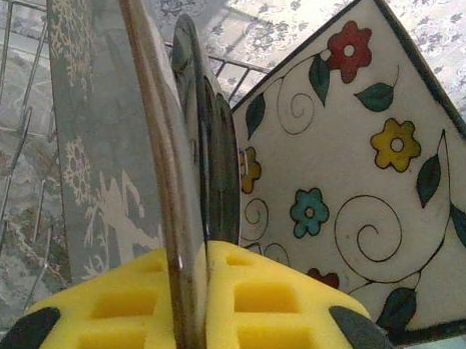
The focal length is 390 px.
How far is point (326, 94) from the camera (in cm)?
30.5
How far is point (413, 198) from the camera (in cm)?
23.0
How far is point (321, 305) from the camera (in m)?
0.063
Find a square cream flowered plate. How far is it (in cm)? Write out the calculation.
Pixel: (372, 191)
Endpoints: (279, 66), (450, 335)
Apparent size = √((450 - 279)² + (335 - 66)²) = 319 px
Physical size ≈ 22.4 cm
Distance = focal length · physical size / apparent size = 390 · 22.4 / 319 = 27.4 cm
